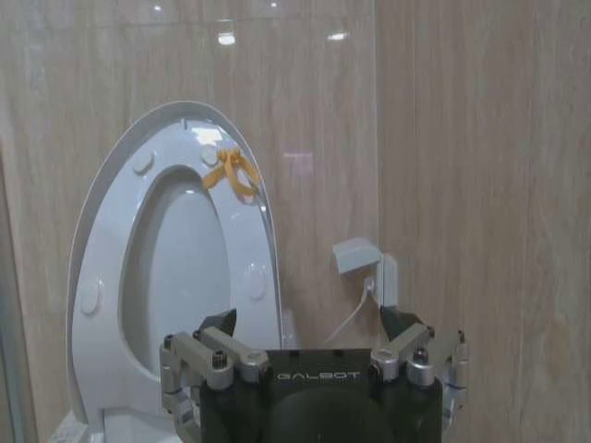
### Which is the more distant of pixel 497,73 and pixel 337,68?
A. pixel 497,73
B. pixel 337,68
B

### Tell me how far into the scene pixel 287,295 sits, measured from the camera.
A. 898 mm
B. 1527 mm
C. 311 mm
D. 528 mm
A

### Is pixel 54,42 more distant from the camera than 610 mm?
A. Yes
B. No
A

### I'd like to know the distance between pixel 497,73 and pixel 337,68.
A. 313 mm
B. 522 mm
B

### please estimate depth for pixel 108,319
A. 956 mm
B. 527 mm
B

### At what distance from the camera does pixel 74,363 appear?
A. 253 mm
B. 57 mm
C. 120 mm
D. 530 mm
D

### Range to pixel 550,420?
A. 327 mm
B. 475 mm
A

